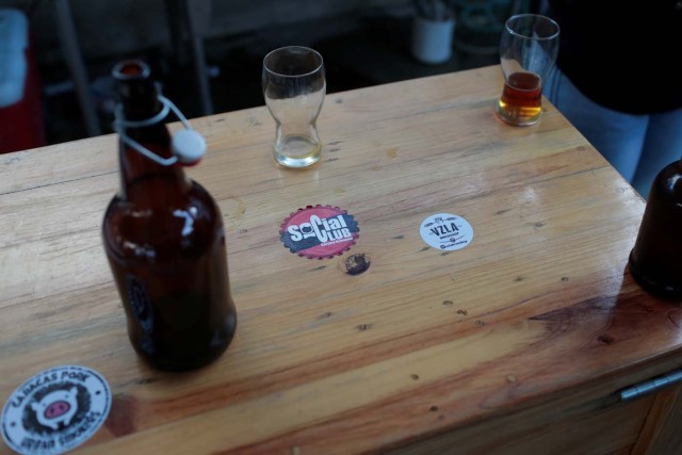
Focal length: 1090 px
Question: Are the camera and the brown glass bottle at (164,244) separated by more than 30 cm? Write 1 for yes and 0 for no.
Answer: 1

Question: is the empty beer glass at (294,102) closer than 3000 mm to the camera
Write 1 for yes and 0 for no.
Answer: 1

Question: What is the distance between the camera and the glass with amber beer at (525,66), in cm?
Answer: 123.6 cm

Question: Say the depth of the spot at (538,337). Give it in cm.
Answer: 95.9 cm

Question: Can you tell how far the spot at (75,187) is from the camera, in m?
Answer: 1.128 m

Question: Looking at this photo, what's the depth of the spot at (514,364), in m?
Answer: 0.936 m

